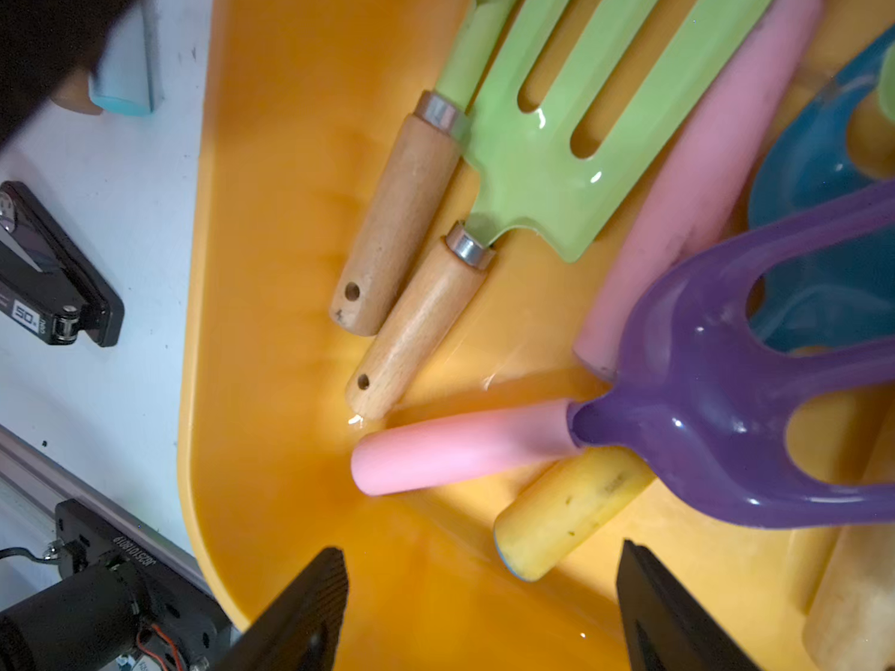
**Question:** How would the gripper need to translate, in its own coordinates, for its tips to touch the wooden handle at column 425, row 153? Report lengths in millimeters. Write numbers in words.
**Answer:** left: twenty-five millimetres; up: seventy-nine millimetres; forward: ninety-four millimetres

